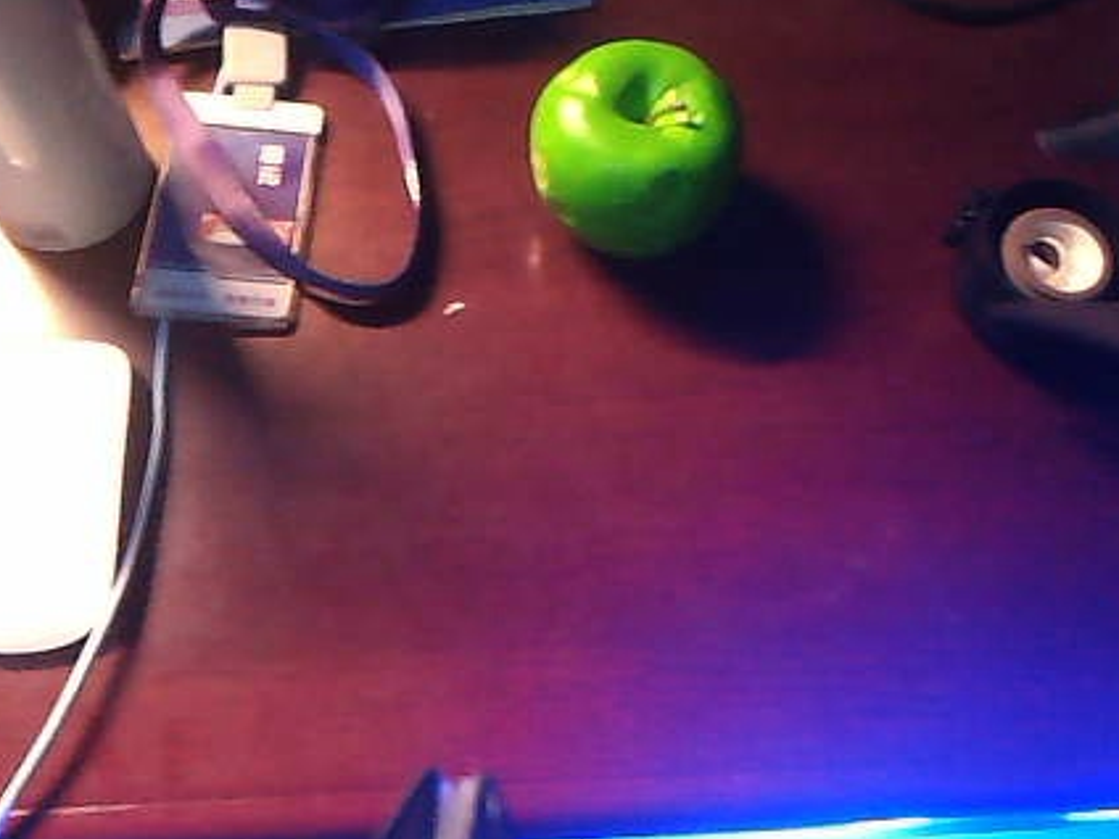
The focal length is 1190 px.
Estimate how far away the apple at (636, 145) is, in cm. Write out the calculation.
Real size ≈ 8.1 cm
Edges: (636, 40), (636, 257)
Apparent size = 257 - 40 = 217 px
Distance = focal length × real size / apparent size = 1190 × 8.1 / 217 = 44.4 cm
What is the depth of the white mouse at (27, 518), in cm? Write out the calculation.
Real size ≈ 11.0 cm
Edges: (16, 653), (43, 345)
Apparent size = √((43 - 16)² + (653 - 345)²) = 309 px
Distance = focal length × real size / apparent size = 1190 × 11.0 / 309 = 42.4 cm
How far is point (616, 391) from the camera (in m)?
0.457
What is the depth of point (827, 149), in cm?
51.5
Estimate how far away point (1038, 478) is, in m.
0.450
